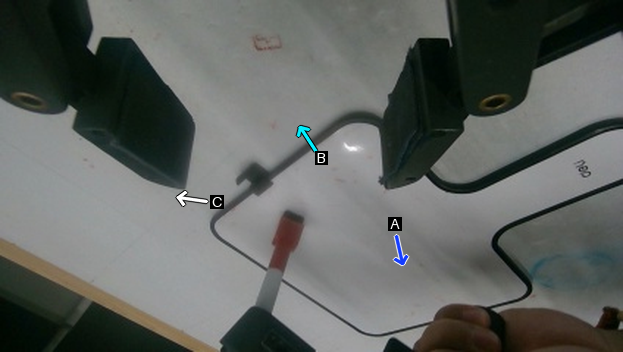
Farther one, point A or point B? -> point A
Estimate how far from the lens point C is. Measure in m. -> 0.233
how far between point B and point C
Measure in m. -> 0.115
